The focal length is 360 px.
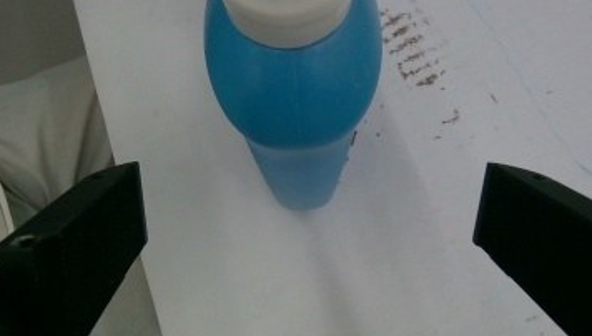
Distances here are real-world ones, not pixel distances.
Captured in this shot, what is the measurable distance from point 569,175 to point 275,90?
0.249 metres

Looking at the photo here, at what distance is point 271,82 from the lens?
0.091m

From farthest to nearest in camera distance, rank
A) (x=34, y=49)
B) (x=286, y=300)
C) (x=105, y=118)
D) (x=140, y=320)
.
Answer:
(x=34, y=49)
(x=140, y=320)
(x=105, y=118)
(x=286, y=300)

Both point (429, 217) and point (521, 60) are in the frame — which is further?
point (521, 60)

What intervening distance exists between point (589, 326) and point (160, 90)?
0.899ft

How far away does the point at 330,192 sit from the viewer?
0.206m

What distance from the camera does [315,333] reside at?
0.768 feet

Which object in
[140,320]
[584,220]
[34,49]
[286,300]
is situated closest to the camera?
[584,220]

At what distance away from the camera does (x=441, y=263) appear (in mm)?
242

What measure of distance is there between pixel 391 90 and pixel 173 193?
6.93 inches

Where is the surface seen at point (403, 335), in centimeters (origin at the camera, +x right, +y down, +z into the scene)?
(6.7, 10.4, 23.3)

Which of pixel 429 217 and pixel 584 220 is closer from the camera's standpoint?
pixel 584 220

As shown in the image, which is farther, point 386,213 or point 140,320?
point 140,320

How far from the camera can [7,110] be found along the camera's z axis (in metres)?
0.403

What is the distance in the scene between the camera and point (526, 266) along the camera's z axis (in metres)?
0.085

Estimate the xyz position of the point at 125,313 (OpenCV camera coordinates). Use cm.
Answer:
(-17.7, 15.1, 36.8)

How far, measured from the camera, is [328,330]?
0.234m

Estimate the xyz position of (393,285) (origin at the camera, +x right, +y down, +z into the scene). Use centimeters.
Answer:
(6.2, 7.6, 24.0)

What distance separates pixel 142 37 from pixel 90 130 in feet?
0.690

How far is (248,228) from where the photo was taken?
25.0 centimetres

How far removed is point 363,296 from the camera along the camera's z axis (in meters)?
0.238

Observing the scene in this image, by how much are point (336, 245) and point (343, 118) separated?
0.161m

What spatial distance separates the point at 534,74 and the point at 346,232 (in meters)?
0.180
